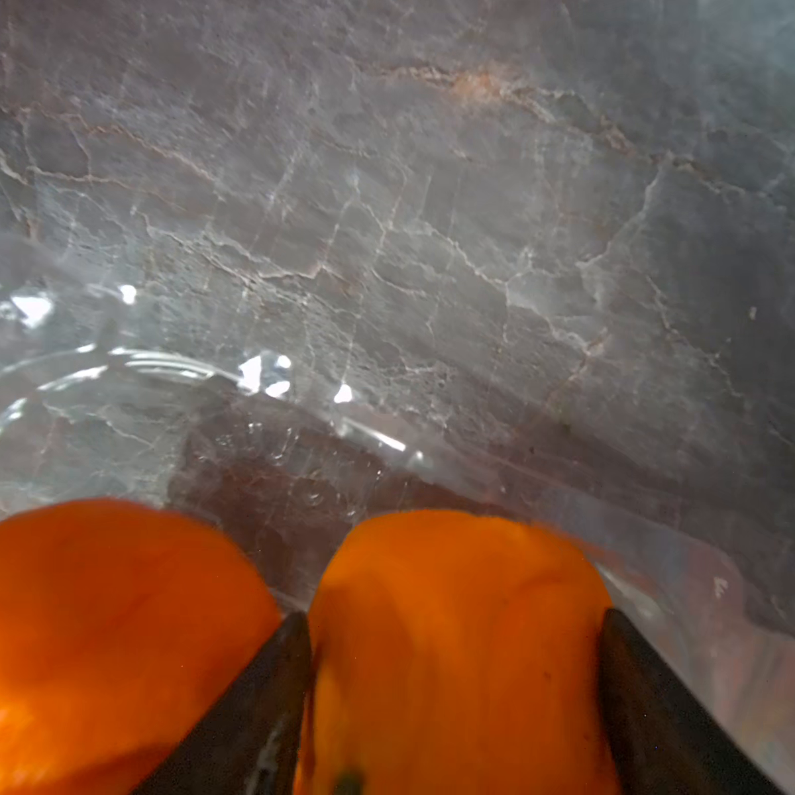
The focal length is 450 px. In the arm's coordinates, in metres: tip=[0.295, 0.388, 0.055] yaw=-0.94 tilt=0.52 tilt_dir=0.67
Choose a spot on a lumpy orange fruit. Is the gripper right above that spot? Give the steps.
Lumpy orange fruit: pixel (476, 611)
Spot straight below the gripper: (450, 644)
Error right in the picture ≈ 0.005 m
Error up in the picture ≈ 0.012 m
Picture right, in the arm's axes = (cos(yaw), sin(yaw)) = (cos(-0.94), sin(-0.94)) = (0.590, -0.808)
Picture up, in the arm's axes = (-sin(yaw), cos(yaw)) = (0.808, 0.590)
Move = error right × picture right + error up × picture up = 0.005 × (0.590, -0.808) + 0.012 × (0.808, 0.590) = (0.013, 0.003) m
Goal = tip + move = (0.295, 0.388) + (0.013, 0.003) = (0.308, 0.391) m
Distance to move = √(0.013² + 0.003²) = 0.013 m
Lined up (within 0.02 m)? 0.013 < 0.02, so yes
